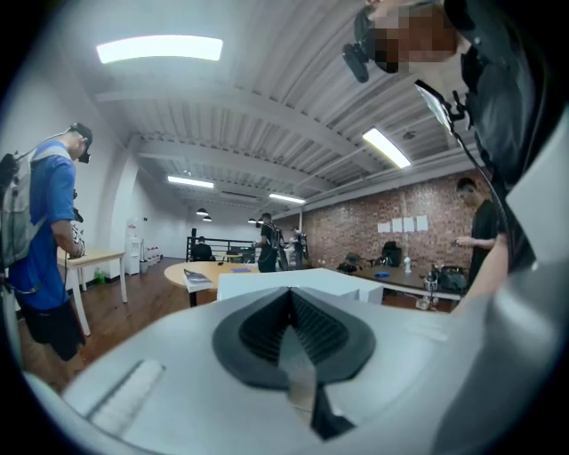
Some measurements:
Seen from the camera, of point column 309, row 221 and point column 403, row 186 the further one is point column 309, row 221.
As the crow flies, point column 309, row 221 to point column 403, row 186 is 3.35 m.
The camera depth at point column 234, row 132 is 2.09 m.
The estimated depth of point column 378, row 249 from the camera is 2.71 m.
Point column 226, row 177 appears at a camera distance of 3.91 m.
A straight line from point column 234, row 132 to point column 357, row 273 would be 2.92 m long.
Along the optical axis, point column 209, row 222 lies beyond point column 357, row 273 by 3.42 m.
